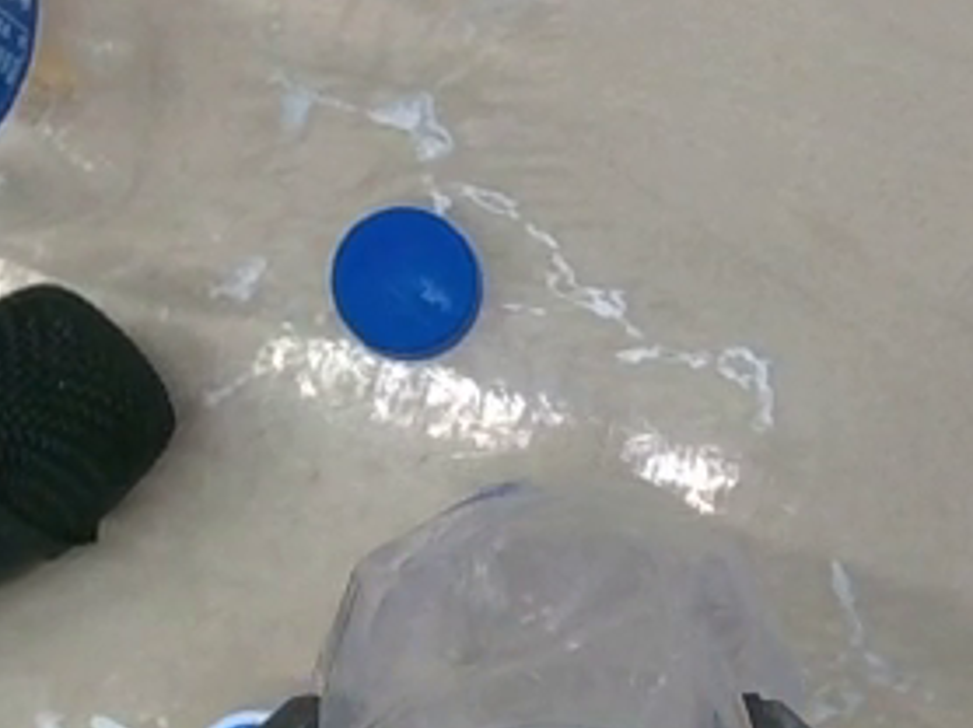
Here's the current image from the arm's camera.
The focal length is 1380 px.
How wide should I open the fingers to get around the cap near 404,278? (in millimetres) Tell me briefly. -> I'd put it at 30 millimetres.
